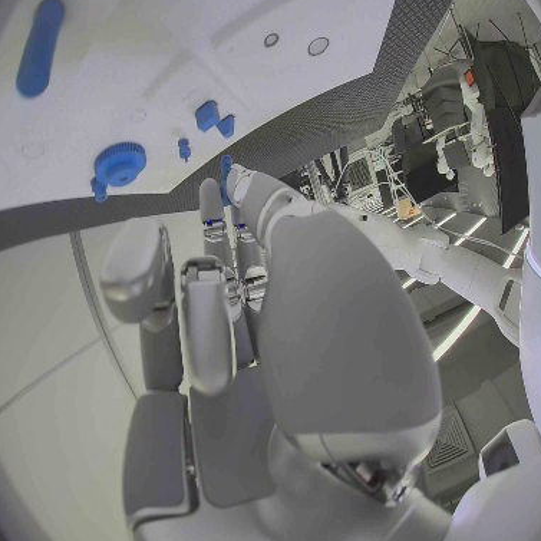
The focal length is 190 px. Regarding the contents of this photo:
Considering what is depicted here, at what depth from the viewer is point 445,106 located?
31.71 inches

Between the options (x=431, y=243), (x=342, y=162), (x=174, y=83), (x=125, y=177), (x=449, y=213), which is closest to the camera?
(x=174, y=83)

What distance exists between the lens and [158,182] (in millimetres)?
270

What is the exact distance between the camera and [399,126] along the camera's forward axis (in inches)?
50.64

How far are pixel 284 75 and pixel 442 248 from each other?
0.432 m

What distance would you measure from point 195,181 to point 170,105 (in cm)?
21.6

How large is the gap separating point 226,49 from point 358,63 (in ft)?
0.549

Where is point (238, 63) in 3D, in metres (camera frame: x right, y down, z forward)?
(-0.031, -0.138, 0.125)

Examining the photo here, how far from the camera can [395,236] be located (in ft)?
1.155

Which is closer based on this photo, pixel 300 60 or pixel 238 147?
pixel 300 60

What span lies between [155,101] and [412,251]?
0.485 m

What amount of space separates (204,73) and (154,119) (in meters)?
0.064

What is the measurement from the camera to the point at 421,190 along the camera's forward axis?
2069 mm

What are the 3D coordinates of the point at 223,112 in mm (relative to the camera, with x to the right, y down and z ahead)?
(-55, -137, 182)

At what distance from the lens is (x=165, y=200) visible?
36.1 centimetres

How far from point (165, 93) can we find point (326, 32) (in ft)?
0.478

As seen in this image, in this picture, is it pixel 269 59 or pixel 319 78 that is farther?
pixel 319 78

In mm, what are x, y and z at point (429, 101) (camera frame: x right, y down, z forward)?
(1164, -985, 883)

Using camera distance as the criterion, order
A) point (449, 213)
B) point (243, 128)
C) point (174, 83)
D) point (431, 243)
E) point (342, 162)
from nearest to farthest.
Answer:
point (174, 83) < point (243, 128) < point (431, 243) < point (342, 162) < point (449, 213)

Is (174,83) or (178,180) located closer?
(174,83)

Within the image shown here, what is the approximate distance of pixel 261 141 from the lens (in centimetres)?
31.9

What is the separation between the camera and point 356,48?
135 mm

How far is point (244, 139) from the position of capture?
0.942ft
